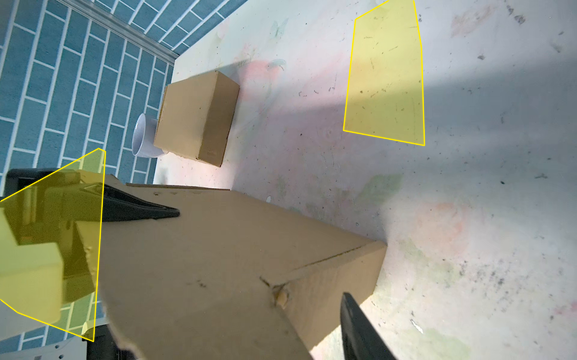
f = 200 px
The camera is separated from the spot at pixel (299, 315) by 12 centimetres.
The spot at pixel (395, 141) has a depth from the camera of 22 centimetres.
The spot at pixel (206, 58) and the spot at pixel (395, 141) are 56 centimetres apart.
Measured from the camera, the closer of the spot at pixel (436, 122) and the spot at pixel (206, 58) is the spot at pixel (436, 122).
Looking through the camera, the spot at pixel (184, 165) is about 54 centimetres away.
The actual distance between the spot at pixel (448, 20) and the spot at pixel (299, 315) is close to 28 centimetres.
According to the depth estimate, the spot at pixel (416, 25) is 22 centimetres from the camera.
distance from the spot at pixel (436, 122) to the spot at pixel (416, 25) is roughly 11 centimetres
